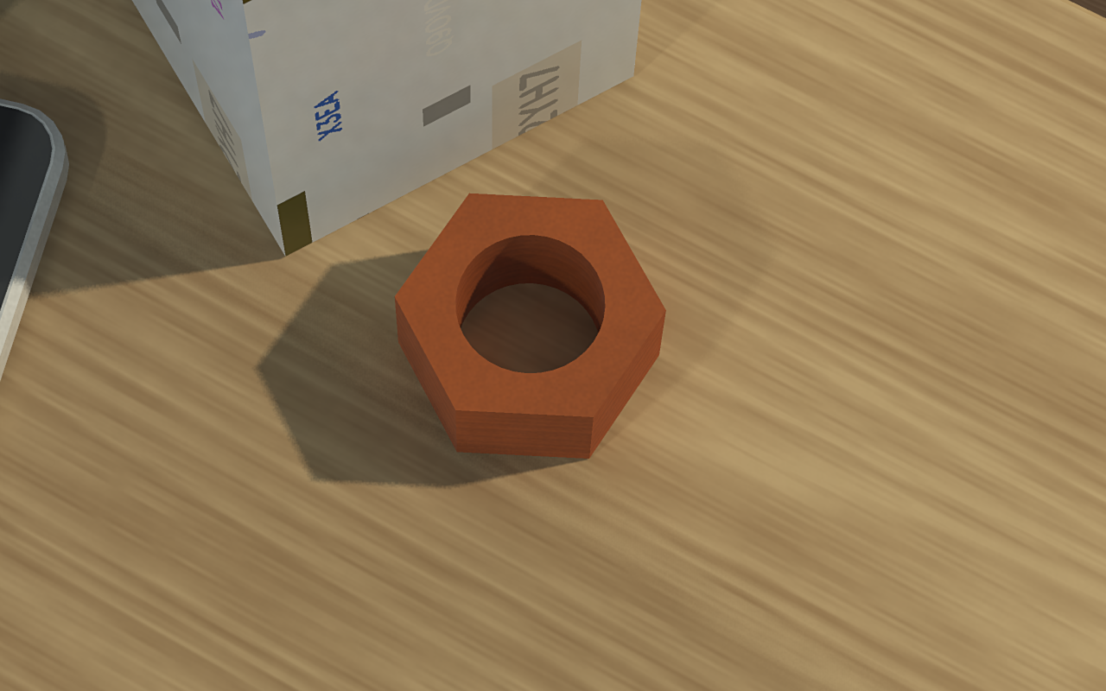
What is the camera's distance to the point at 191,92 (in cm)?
49.0

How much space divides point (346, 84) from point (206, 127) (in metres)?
0.06

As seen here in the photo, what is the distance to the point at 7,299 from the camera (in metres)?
0.47

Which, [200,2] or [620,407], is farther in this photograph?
[620,407]

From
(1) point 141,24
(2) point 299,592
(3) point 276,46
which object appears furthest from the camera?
(1) point 141,24

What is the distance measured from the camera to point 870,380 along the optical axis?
478 millimetres

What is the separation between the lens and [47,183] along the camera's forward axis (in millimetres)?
480

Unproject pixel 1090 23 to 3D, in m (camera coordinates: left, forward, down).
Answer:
(-0.096, 0.504, -0.058)

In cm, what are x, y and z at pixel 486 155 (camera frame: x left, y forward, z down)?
(1.2, 49.2, -3.3)

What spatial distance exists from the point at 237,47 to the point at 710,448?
10.9 cm

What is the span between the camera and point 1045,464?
0.47 m

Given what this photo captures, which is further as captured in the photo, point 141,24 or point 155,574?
point 141,24

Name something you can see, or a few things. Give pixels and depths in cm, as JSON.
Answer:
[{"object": "nut", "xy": [542, 255], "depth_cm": 47.1}]

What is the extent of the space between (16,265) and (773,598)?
5.45 inches

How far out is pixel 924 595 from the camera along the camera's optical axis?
1.522ft

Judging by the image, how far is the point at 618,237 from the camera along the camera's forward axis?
46.4cm

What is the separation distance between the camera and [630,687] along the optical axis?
457mm

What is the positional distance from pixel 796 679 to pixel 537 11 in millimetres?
116
